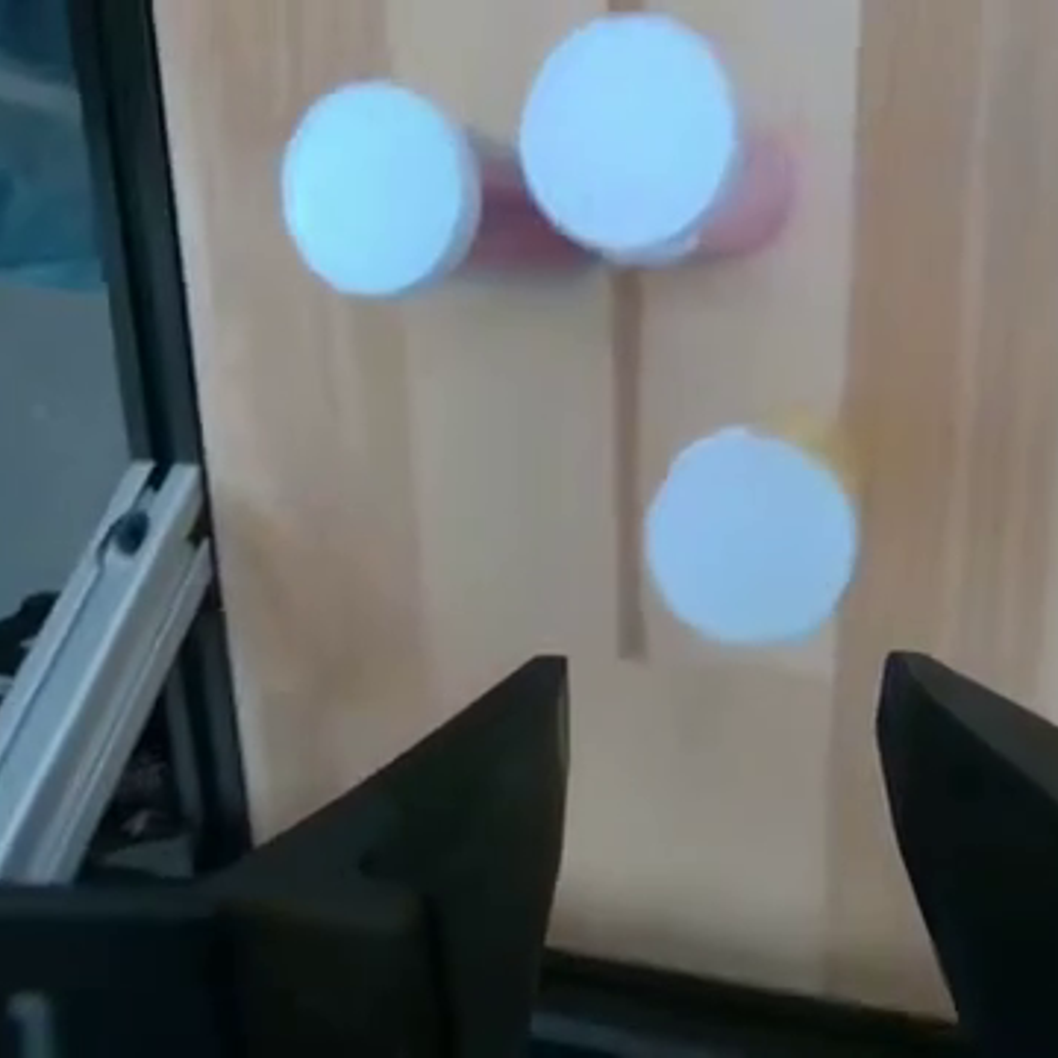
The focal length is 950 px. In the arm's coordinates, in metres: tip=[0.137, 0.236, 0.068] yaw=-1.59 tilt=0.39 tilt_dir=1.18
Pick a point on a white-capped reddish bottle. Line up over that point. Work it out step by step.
White-capped reddish bottle: at (662, 186)
Spot straight below the gripper: (748, 670)
Gap right in the image ≈ -0.012 m
Gap up in the image ≈ 0.057 m
Image right, in the arm's axes = (cos(yaw), sin(yaw)) = (cos(-1.59), sin(-1.59)) = (-0.019, -1.000)
Image up, in the arm's axes = (-sin(yaw), cos(yaw)) = (1.000, -0.019)
Move = gap right × image right + gap up × image up = -0.012 × (-0.019, -1.000) + 0.057 × (1.000, -0.019) = (0.057, 0.011) m
Target = tip + move = (0.137, 0.236) + (0.057, 0.011) = (0.194, 0.247) m
Distance to move = √(0.057² + 0.011²) = 0.058 m
Lined up before the move (within 0.02 m)? 0.058 ≥ 0.02, so no
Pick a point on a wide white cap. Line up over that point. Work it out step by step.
Wide white cap: at (380, 180)
Spot straight below the gripper: (748, 670)
Gap right in the image ≈ -0.050 m
Gap up in the image ≈ 0.059 m
Image right, in the arm's axes = (cos(yaw), sin(yaw)) = (cos(-1.59), sin(-1.59)) = (-0.019, -1.000)
Image up, in the arm's axes = (-sin(yaw), cos(yaw)) = (1.000, -0.019)
Move = gap right × image right + gap up × image up = -0.050 × (-0.019, -1.000) + 0.059 × (1.000, -0.019) = (0.060, 0.049) m
Target = tip + move = (0.137, 0.236) + (0.060, 0.049) = (0.197, 0.285) m
Distance to move = √(0.060² + 0.049²) = 0.077 m
Lined up before the move (within 0.02 m)? 0.077 ≥ 0.02, so no
